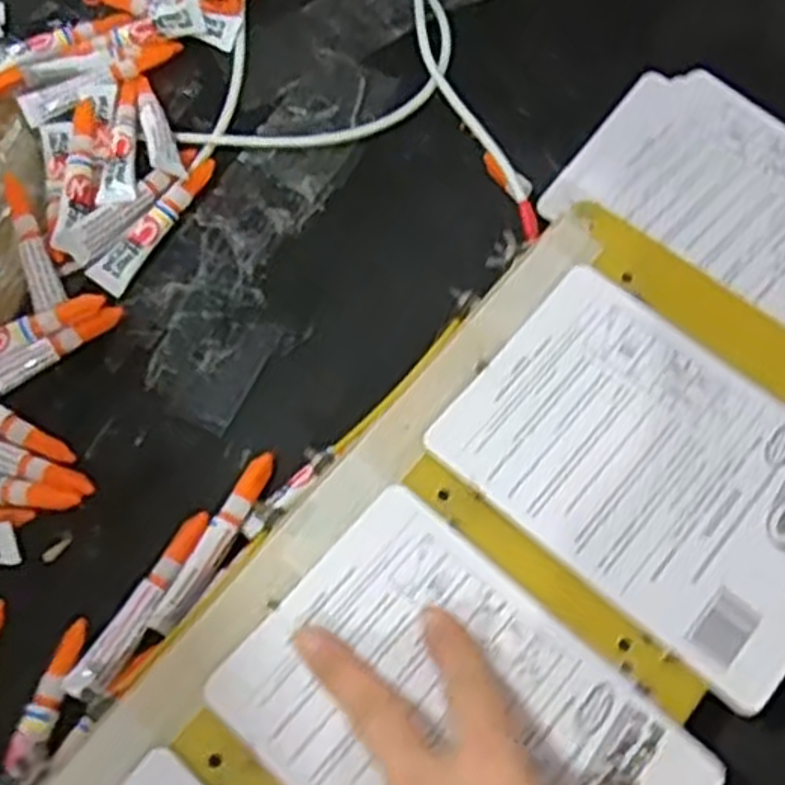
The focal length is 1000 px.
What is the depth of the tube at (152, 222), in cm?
51.9
